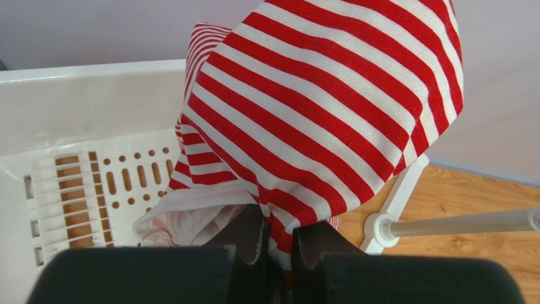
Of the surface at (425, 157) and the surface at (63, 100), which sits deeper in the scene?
surface at (425, 157)
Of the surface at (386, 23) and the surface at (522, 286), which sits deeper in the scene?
surface at (522, 286)
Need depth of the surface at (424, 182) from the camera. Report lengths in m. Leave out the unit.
0.623
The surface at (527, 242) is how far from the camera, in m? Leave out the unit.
0.680
